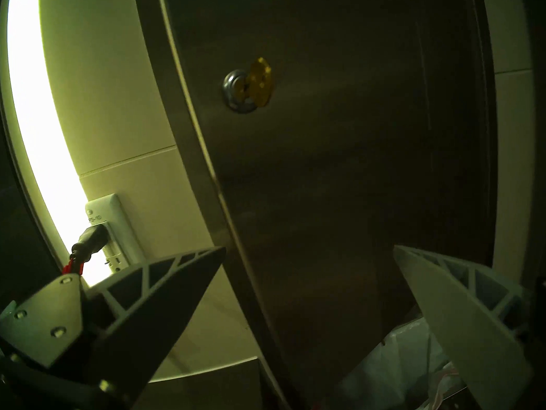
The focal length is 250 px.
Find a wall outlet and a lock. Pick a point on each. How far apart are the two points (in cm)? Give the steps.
Wall outlet: pixel (122, 251), depth ≈ 27.5 cm
Lock: pixel (247, 91), depth ≈ 27.6 cm
Offset in the image plane ≈ 23.9 cm
Depth offset = 27.6 - 27.5 = 0.1 cm
Total distance = √(offset in the image plane² + depth offset²) = √(23.9² + 0.1²) = 23.9 cm
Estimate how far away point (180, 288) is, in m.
0.081
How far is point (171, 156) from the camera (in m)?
0.281
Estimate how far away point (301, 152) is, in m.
0.308
